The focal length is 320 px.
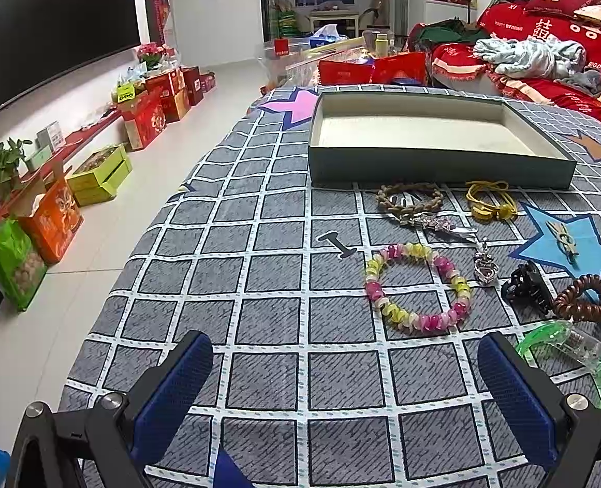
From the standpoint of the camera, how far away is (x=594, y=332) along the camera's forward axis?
0.136 m

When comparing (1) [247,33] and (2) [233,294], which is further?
(1) [247,33]

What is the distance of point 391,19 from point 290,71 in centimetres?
543.2

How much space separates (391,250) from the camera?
0.210 m

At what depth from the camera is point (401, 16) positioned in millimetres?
4367

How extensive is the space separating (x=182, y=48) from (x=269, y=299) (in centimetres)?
508.0

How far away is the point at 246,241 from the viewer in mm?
244

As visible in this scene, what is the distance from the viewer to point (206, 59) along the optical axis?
4099 millimetres

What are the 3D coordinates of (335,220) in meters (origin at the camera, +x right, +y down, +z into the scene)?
(0.028, -0.019, 0.254)

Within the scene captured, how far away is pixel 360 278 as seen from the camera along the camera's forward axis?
0.669 ft

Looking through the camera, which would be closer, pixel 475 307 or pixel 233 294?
pixel 475 307

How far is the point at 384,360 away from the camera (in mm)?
157

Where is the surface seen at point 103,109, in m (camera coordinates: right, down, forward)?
(-1.513, -0.977, 1.916)

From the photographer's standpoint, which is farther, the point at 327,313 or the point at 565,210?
the point at 565,210

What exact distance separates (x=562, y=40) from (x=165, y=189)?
8.535ft

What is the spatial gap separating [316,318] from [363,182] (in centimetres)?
15.5

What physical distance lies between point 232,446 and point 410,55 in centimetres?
104.5

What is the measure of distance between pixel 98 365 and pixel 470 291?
0.246 m

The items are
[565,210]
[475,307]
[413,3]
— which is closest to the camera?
[475,307]

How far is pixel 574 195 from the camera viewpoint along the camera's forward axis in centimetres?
24.9

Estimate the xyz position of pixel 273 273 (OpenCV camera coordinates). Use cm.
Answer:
(-1.8, 2.0, 21.5)

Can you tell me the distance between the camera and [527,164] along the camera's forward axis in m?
0.249

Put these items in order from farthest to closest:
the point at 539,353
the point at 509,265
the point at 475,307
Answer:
1. the point at 509,265
2. the point at 475,307
3. the point at 539,353
